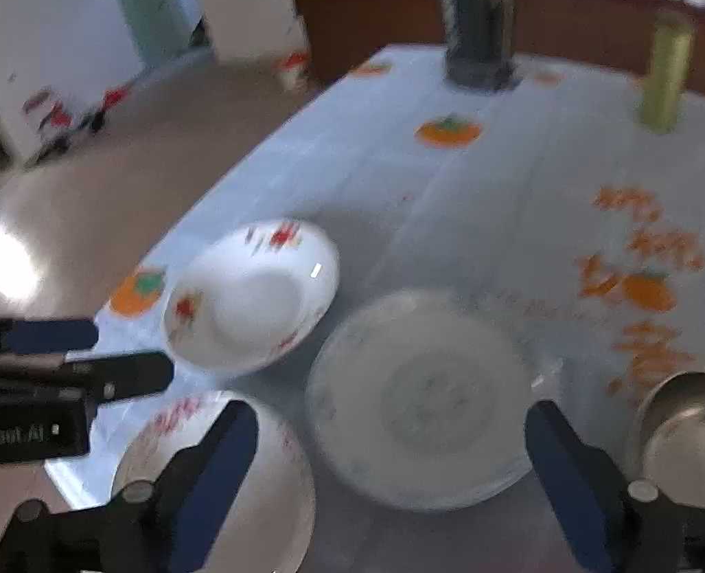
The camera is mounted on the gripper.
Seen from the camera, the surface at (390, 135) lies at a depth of 561 millimetres.
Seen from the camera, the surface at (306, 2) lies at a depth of 2371 millimetres.
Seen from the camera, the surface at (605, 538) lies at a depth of 58 millimetres.
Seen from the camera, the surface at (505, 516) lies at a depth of 228 millimetres.
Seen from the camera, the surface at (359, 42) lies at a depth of 2464 millimetres.
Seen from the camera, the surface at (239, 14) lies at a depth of 3209 millimetres.
